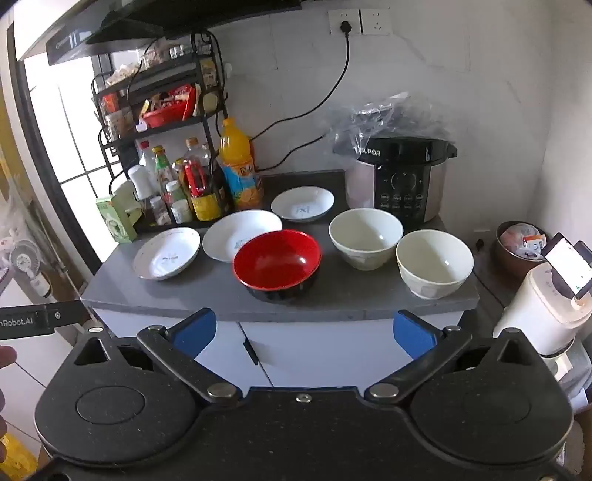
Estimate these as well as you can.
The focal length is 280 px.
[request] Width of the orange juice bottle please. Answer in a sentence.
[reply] My estimate is 8.3 centimetres.
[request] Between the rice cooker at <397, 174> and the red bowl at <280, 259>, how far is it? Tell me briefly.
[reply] Close to 30.5 centimetres.
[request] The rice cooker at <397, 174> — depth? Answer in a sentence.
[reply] Its depth is about 53.9 centimetres.
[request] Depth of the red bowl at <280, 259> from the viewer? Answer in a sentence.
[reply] It's about 57.9 centimetres away.
